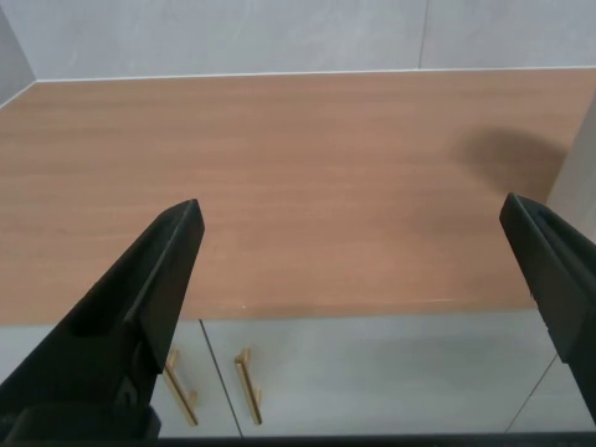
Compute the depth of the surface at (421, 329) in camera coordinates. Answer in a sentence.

The image puts the surface at (421, 329) at a depth of 40.1 cm.

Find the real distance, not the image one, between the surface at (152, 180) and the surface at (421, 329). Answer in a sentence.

The straight-line distance between the surface at (152, 180) and the surface at (421, 329) is 38.5 cm.

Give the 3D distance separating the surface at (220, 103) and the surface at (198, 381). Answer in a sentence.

The straight-line distance between the surface at (220, 103) and the surface at (198, 381) is 47.5 cm.

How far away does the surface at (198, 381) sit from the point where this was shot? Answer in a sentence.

The surface at (198, 381) is at a depth of 47.2 cm.

